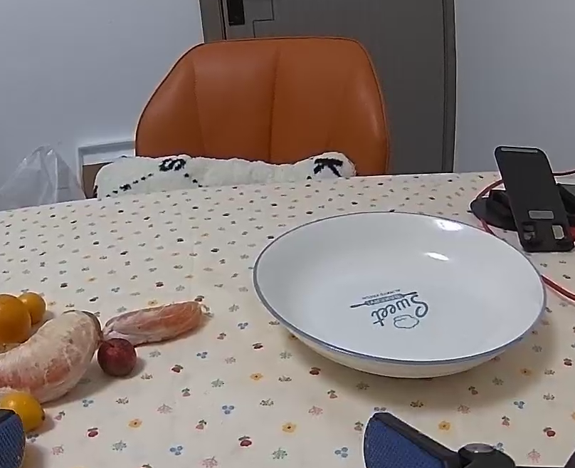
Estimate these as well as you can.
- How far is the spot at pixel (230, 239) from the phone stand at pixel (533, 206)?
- That's roughly 30.3 centimetres.
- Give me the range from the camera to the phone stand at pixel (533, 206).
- Close to 48.8 centimetres.
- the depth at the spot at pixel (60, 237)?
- Roughly 53.4 centimetres from the viewpoint.
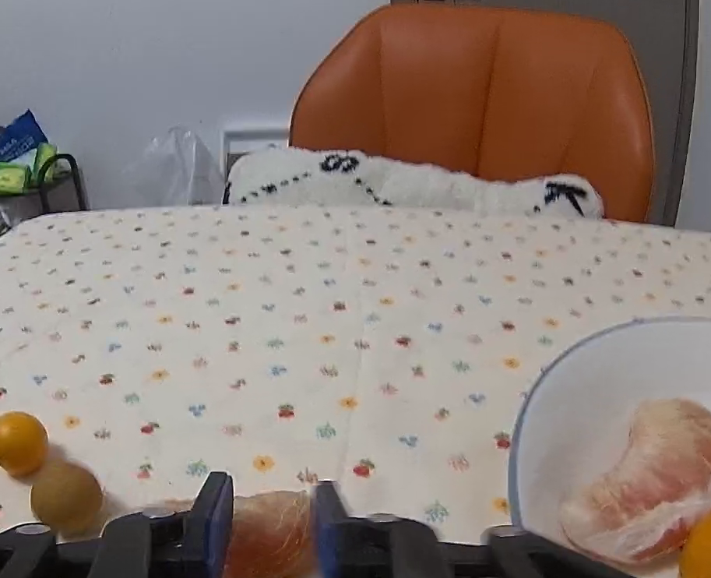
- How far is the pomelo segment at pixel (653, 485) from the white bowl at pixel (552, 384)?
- That's roughly 4.9 centimetres.
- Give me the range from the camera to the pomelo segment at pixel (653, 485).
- Close to 15.7 centimetres.
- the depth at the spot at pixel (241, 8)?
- Roughly 147.8 centimetres from the viewpoint.
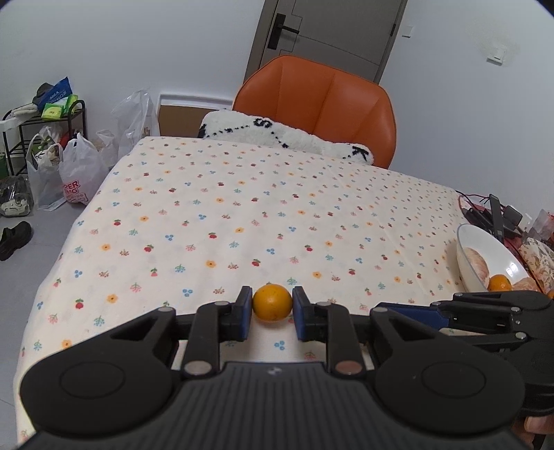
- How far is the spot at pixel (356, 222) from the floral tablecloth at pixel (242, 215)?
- That's roughly 13.5 centimetres.
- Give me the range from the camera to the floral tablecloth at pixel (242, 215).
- Close to 24.9 centimetres.
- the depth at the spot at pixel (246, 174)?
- Roughly 31.1 centimetres from the viewpoint.
